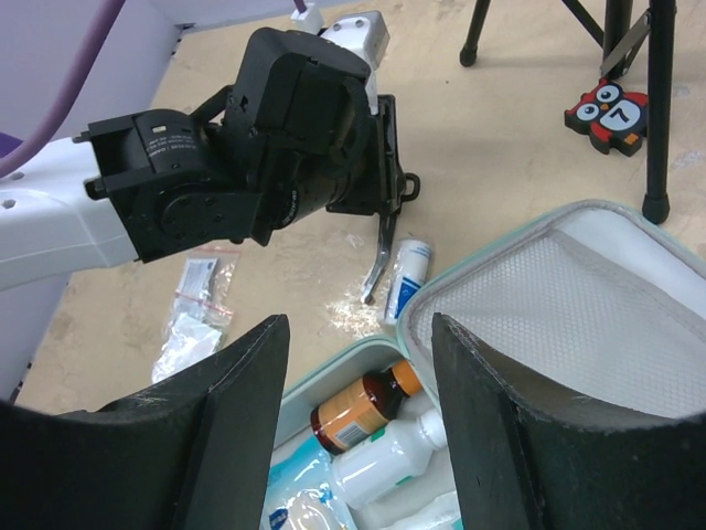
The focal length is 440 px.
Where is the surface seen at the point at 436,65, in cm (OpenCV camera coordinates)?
(8.7, -24.0, 50.3)

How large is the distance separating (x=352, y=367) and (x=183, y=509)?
28.8 centimetres

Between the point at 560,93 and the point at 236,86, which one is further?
the point at 560,93

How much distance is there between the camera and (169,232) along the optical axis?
9.77 inches

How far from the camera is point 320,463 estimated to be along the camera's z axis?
383 millimetres

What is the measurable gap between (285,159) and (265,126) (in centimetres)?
2.7

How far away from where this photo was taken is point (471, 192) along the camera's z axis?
429mm

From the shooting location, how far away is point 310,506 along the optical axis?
0.372 meters

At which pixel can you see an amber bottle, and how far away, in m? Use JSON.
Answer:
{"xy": [359, 414], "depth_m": 0.352}

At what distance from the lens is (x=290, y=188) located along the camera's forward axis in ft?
0.910

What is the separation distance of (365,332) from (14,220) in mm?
292

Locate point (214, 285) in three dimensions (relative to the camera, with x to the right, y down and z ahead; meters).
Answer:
(-0.182, 0.017, 0.534)

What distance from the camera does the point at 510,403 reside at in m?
0.073

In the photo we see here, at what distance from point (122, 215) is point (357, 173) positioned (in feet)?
0.579

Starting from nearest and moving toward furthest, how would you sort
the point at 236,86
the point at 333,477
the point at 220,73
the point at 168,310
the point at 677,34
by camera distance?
the point at 236,86 < the point at 333,477 < the point at 677,34 < the point at 168,310 < the point at 220,73

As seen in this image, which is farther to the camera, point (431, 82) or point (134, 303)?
point (134, 303)

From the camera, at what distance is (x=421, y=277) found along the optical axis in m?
0.400

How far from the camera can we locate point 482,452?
8.7cm

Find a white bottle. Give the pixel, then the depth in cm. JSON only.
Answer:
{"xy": [392, 458], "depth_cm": 32.9}
